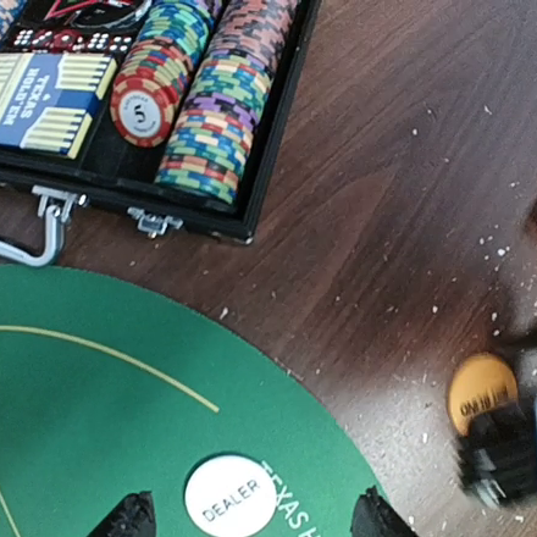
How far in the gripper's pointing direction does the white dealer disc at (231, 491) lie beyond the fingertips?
About 77 millimeters along the axis.
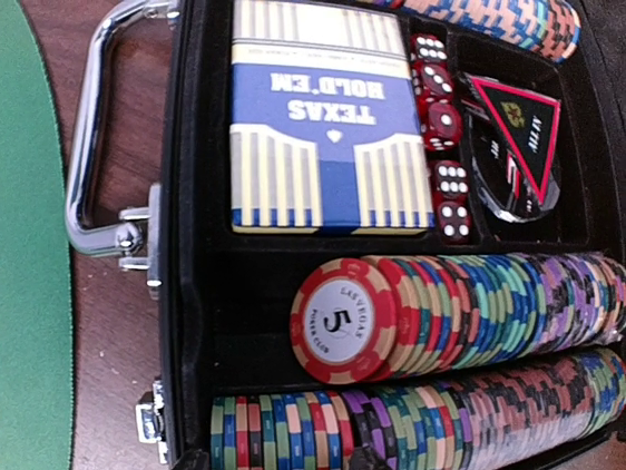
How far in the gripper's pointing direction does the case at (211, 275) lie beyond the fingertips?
About 39 millimeters along the axis.
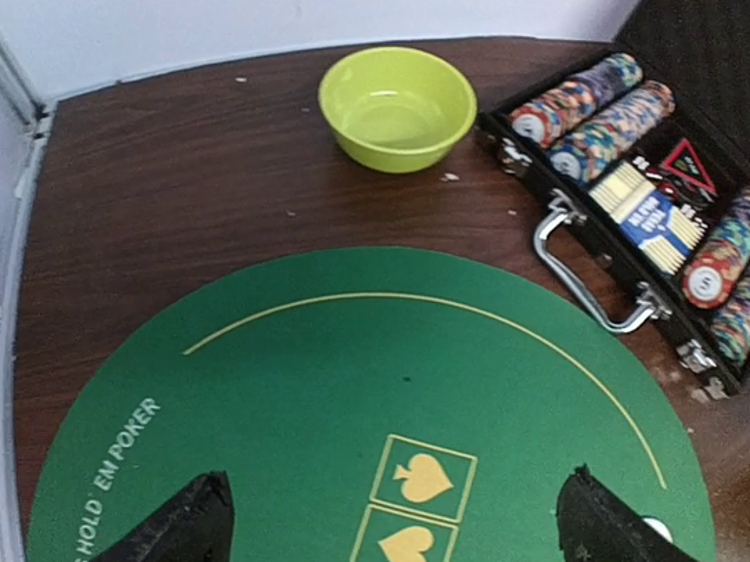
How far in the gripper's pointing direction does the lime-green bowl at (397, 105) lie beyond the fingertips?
About 329 millimeters along the axis.
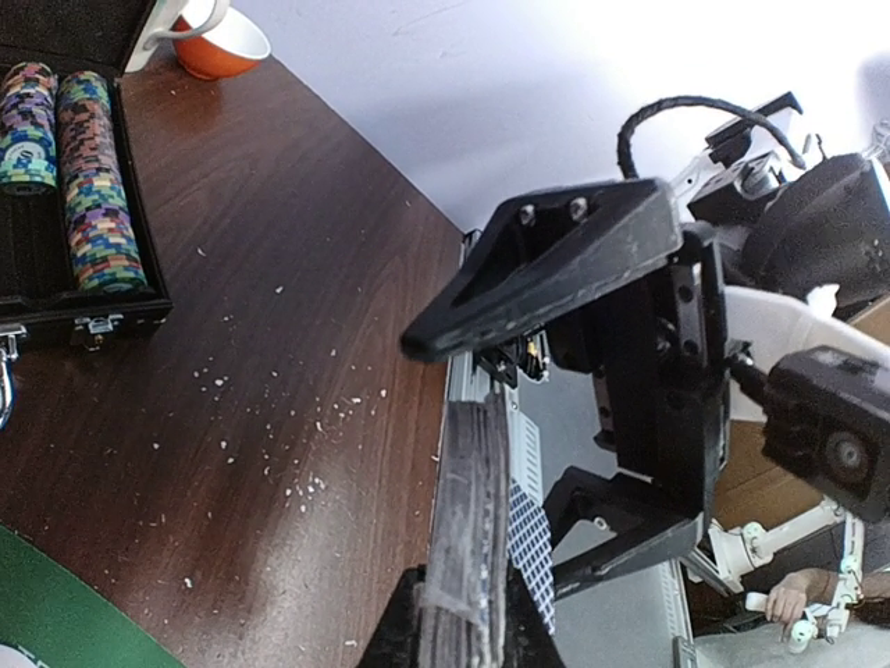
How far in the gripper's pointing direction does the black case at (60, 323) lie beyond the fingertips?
About 89 millimeters along the axis.
